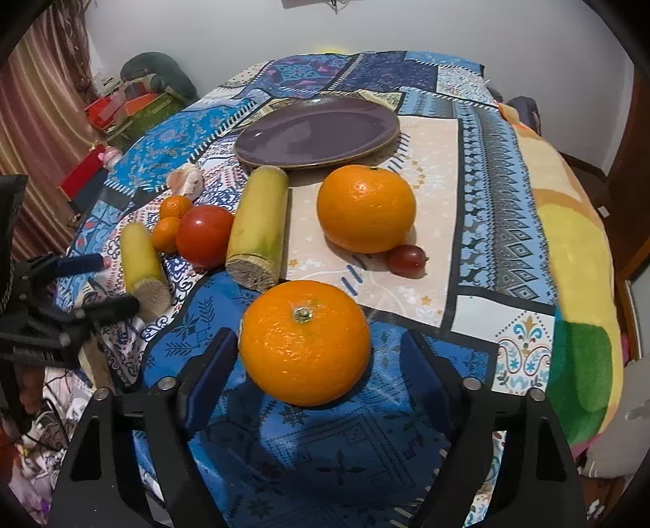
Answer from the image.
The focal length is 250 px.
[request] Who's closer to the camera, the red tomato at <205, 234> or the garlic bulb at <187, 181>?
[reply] the red tomato
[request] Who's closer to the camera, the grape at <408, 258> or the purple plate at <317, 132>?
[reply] the grape
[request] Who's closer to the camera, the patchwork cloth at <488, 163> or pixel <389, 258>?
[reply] pixel <389, 258>
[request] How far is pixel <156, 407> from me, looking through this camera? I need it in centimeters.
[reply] ~5.7 cm
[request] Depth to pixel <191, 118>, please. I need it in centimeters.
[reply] ~36.4 cm
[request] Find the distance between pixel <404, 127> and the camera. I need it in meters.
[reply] ~0.265 m
